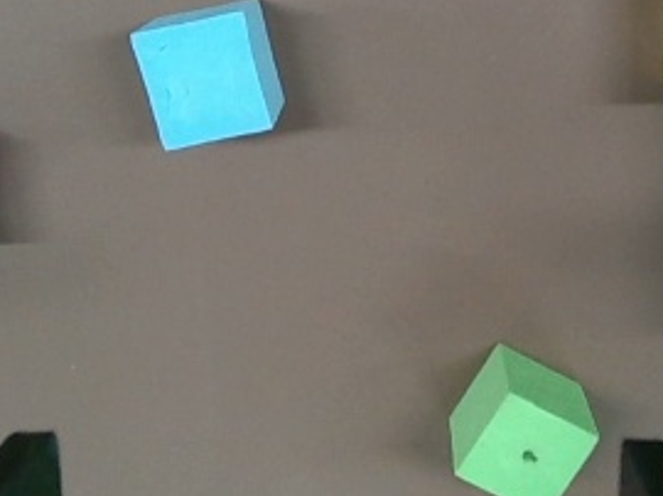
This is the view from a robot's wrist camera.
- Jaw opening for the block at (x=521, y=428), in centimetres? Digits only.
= 8.0
